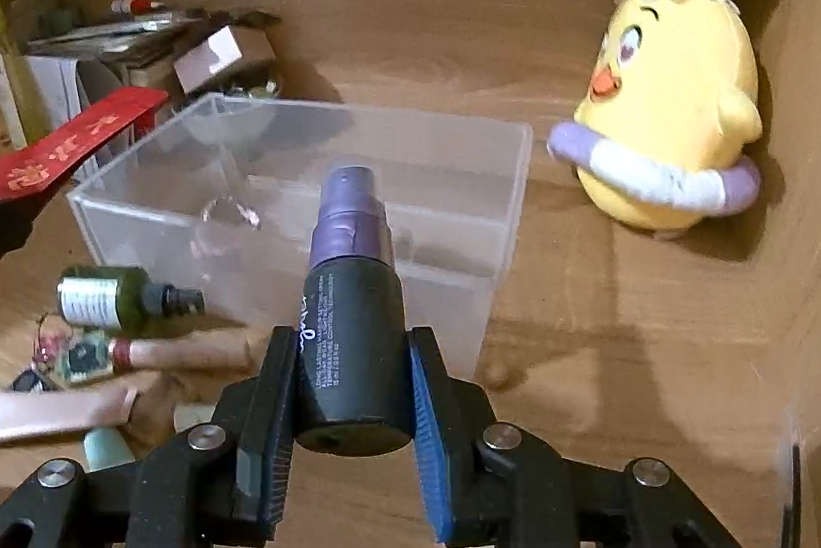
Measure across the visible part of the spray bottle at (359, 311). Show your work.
Real span ≈ 2.4 cm
Opposite edges: (300, 310), (404, 313)
Span in the image = sqrt((404 - 300)^2 + (313 - 310)^2) = 104 px
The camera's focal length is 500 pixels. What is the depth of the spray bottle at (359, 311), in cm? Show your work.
Depth = focal length * real span / span in the image = 500 * 2.4 / 104 = 11.5 cm
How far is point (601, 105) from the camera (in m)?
0.296
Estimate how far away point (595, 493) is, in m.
0.066
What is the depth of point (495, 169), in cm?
33.5
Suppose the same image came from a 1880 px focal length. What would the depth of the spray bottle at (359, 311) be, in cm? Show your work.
Depth = focal length * real span / span in the image = 1880 * 2.4 / 104 = 43.4 cm
